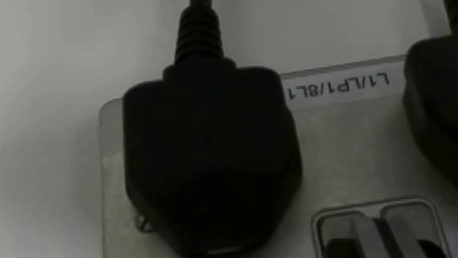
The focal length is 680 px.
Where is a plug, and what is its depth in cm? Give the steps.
Position in the image: (209, 125)
Edges: (141, 213), (276, 74)
Span in the image = sqrt((276 - 141)^2 + (213 - 74)^2) = 194 px
Physical span: about 5.2 cm
Depth = focal length * physical span / span in the image = 680 * 5.2 / 194 = 18.2 cm
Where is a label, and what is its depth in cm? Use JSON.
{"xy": [364, 80], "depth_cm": 20.7}
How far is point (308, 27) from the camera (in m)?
0.221
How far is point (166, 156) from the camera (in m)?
0.172
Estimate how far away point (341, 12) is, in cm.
22.2
